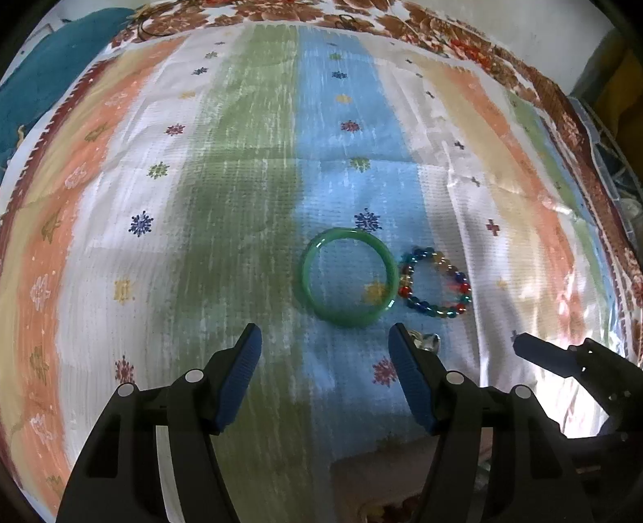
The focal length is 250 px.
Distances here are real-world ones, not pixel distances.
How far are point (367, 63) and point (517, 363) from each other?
0.448 meters

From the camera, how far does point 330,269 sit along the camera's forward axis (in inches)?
7.20

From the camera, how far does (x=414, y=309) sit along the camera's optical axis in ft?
0.593

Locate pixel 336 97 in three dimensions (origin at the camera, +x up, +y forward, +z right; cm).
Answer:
(19.7, 25.4, 1.7)

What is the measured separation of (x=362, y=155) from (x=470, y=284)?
15.6cm

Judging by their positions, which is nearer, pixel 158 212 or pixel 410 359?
pixel 410 359

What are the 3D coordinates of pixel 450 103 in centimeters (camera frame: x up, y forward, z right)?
(25.5, 30.3, 20.5)

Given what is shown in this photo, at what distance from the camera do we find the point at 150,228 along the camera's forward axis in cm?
16.6

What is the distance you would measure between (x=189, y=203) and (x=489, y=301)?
10.91 inches

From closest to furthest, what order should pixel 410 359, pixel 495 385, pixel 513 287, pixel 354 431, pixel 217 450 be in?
pixel 410 359
pixel 217 450
pixel 354 431
pixel 495 385
pixel 513 287

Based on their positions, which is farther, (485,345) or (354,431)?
(485,345)

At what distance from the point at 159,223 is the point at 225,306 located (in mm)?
89

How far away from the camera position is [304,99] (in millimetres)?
244

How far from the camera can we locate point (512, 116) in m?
0.374

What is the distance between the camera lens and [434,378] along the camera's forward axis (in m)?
0.076

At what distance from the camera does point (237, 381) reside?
0.281 feet

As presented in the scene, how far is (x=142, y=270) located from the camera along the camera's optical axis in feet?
0.498

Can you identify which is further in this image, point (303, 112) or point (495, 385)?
point (303, 112)

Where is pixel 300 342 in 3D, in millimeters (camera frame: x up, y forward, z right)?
(-54, 160, -14)

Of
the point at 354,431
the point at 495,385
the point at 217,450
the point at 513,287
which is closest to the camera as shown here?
the point at 217,450

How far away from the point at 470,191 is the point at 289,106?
0.218 metres

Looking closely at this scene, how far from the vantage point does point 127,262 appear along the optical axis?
151mm

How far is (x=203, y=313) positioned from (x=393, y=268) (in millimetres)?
143
